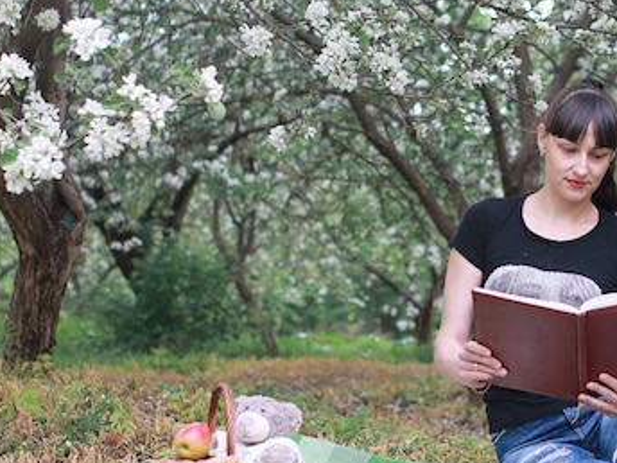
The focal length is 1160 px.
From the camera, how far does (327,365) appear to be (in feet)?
27.4

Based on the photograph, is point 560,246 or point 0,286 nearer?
point 560,246

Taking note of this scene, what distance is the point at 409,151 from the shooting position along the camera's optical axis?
715cm

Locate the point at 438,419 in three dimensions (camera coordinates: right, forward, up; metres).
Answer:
(0.69, 6.11, -1.00)

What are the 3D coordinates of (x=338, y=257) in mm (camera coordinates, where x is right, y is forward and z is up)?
(285, 11092, -249)

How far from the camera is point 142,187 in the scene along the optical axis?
9045 millimetres

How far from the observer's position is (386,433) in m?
4.83

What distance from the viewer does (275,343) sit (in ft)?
32.6

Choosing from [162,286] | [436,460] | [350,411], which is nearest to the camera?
[436,460]

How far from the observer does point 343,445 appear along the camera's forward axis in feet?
14.1

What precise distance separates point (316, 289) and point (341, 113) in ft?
24.2

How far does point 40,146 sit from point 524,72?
3.29 metres

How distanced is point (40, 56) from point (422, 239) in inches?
208

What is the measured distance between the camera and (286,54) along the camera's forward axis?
597cm

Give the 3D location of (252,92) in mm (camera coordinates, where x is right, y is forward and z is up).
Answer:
(-352, 7346, 875)

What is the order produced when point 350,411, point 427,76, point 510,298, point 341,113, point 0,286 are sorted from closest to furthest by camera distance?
point 510,298 → point 427,76 → point 350,411 → point 341,113 → point 0,286

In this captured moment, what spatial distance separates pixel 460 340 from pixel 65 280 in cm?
289

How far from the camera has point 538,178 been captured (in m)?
6.56

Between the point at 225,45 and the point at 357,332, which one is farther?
the point at 357,332

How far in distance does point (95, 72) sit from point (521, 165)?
231cm

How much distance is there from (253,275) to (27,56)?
23.4 feet

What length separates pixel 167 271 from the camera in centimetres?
893
